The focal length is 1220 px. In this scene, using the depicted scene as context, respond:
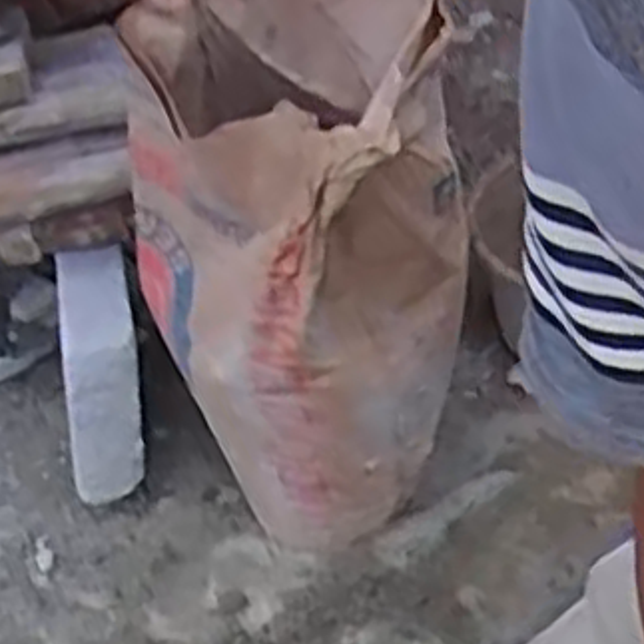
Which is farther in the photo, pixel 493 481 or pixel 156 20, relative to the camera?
pixel 493 481

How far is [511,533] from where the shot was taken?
4.150 ft

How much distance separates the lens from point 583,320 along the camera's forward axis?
1.050ft

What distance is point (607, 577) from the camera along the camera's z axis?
64.6 cm

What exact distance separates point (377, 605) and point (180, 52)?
1.831ft

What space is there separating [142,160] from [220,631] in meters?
0.470

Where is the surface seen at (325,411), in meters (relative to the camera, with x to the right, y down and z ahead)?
(0.004, 0.082, 1.110)

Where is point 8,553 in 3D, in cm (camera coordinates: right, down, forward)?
(-32.8, 24.3, 128.5)

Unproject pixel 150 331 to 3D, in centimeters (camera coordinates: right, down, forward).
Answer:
(-19.9, 1.2, 142.9)

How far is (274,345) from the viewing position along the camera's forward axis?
1.039 m

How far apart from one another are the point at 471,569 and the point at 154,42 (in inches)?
23.57

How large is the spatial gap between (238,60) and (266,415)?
0.358 metres

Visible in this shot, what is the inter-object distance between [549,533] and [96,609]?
476 millimetres

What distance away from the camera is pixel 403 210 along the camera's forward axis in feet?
3.280

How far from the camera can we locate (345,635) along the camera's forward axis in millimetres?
1187

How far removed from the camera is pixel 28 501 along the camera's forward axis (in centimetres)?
133.4

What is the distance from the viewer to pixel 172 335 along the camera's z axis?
1.187m

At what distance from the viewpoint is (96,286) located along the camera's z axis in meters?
1.306

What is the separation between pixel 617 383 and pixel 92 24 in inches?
46.31
